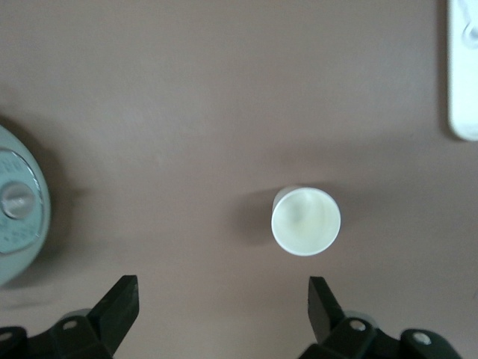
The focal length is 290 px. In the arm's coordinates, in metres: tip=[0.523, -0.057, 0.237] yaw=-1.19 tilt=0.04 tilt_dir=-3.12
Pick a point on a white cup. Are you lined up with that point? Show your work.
White cup: at (306, 213)
Spot straight below the gripper: (236, 204)
Gap right in the picture: about 0.097 m
Gap up in the picture: about -0.013 m
Picture right, in the arm's axes = (cos(yaw), sin(yaw)) = (cos(-1.19), sin(-1.19)) = (0.372, -0.928)
Picture up, in the arm's axes = (-sin(yaw), cos(yaw)) = (0.928, 0.372)
Move = gap right * picture right + gap up * picture up = 0.097 * (0.372, -0.928) + (-0.013) * (0.928, 0.372) = (0.024, -0.095) m
Target = tip + move = (0.523, -0.057) + (0.024, -0.095) = (0.547, -0.152) m
Length of the move = sqrt(0.024^2 + (-0.095)^2) = 0.098 m
Lined up (within 0.02 m)? 0.098 >= 0.02, so no
